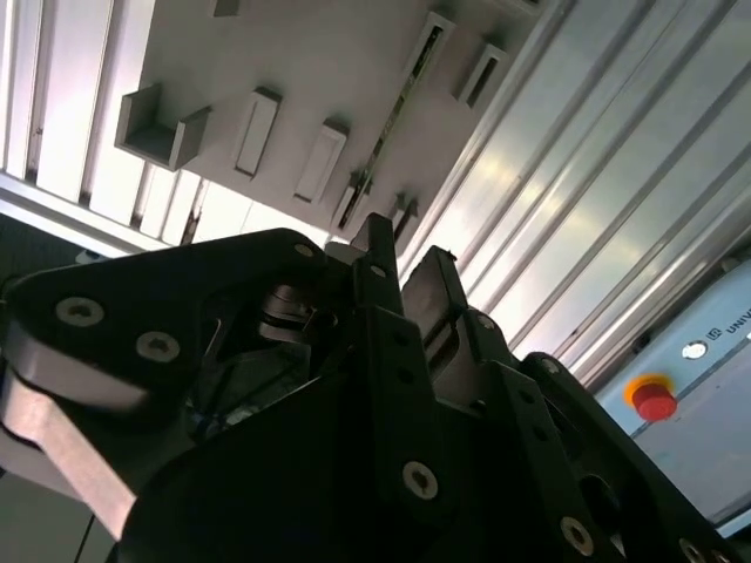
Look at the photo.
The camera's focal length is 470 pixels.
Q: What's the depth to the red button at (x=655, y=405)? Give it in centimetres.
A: Close to 35.2 cm.
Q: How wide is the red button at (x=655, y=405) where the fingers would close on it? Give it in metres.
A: About 0.028 m.
